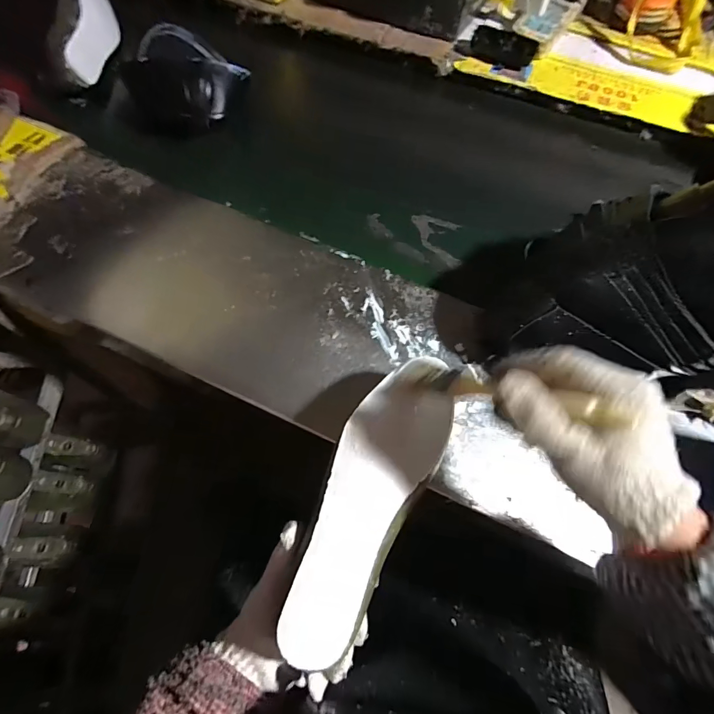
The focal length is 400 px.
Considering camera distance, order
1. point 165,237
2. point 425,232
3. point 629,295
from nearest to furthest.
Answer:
point 629,295 → point 165,237 → point 425,232

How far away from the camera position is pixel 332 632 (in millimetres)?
282

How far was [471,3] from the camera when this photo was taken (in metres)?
0.697

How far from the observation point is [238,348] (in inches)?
16.48

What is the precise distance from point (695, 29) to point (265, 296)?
2.872ft

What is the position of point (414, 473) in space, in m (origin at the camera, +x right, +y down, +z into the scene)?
(0.046, 0.093, 0.318)

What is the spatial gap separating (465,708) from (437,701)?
23 millimetres

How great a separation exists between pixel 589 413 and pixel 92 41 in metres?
0.878

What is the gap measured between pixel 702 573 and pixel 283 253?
1.492ft

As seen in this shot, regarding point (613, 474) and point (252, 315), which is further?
point (252, 315)

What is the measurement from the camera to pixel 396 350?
0.439m

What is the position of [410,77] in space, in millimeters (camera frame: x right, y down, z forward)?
(96, -499, 716)

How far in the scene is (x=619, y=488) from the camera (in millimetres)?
218

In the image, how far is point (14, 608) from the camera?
0.598 metres

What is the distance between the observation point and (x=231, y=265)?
474mm

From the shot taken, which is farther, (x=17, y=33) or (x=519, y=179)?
(x=17, y=33)

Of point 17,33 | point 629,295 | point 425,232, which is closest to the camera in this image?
point 629,295

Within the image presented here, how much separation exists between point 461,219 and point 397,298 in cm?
38.0

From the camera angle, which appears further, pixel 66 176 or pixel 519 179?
pixel 519 179

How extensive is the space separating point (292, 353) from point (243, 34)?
697mm

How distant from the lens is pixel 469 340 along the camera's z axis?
447 mm

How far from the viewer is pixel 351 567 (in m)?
0.295

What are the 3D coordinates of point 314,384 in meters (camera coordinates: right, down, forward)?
(-0.044, 0.028, 0.410)
